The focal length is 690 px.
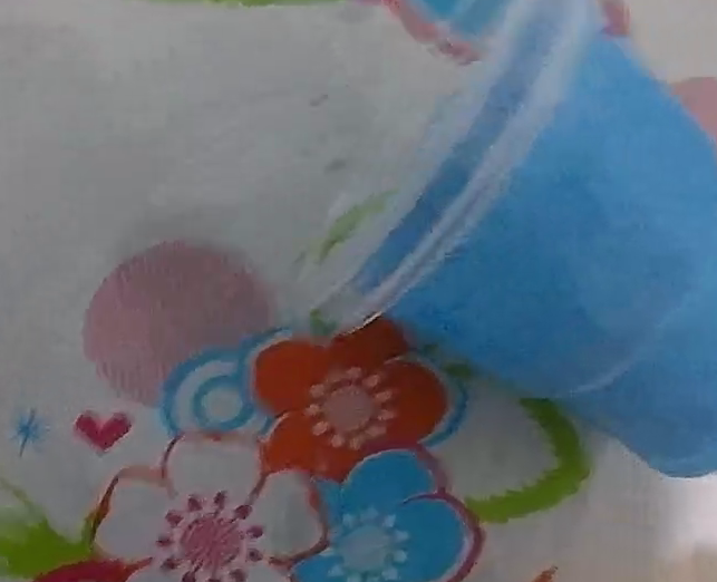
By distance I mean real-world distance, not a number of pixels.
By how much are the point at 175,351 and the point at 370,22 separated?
99 mm

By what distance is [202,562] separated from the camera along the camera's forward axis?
0.396 feet

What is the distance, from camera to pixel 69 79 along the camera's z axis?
0.489 ft

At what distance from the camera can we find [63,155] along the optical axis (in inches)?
5.60

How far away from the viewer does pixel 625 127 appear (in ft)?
0.289

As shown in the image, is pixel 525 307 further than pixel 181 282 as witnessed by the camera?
No

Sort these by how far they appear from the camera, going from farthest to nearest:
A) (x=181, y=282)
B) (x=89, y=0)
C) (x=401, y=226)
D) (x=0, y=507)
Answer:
(x=89, y=0)
(x=181, y=282)
(x=0, y=507)
(x=401, y=226)

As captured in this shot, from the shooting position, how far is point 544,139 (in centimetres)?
8.2

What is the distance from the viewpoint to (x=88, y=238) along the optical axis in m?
0.137

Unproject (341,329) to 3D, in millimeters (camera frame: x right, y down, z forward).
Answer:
(-3, 8, 141)

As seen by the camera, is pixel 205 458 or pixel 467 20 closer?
pixel 205 458

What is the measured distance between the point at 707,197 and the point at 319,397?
0.272 ft

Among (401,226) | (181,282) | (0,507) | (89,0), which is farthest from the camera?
(89,0)

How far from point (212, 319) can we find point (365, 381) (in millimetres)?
33

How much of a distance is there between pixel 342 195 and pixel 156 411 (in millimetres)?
62

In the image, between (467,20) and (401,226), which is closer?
(401,226)

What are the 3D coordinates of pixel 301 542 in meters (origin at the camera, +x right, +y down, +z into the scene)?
(-0.010, 0.048, 0.126)

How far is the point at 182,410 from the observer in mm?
129

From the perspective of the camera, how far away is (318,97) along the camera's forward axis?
0.158 m

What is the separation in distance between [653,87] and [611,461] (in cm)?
8.4

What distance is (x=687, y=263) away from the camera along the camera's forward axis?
9.6 cm

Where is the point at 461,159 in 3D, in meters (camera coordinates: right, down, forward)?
(0.013, -0.016, 0.082)

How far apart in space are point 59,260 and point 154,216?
0.022 meters
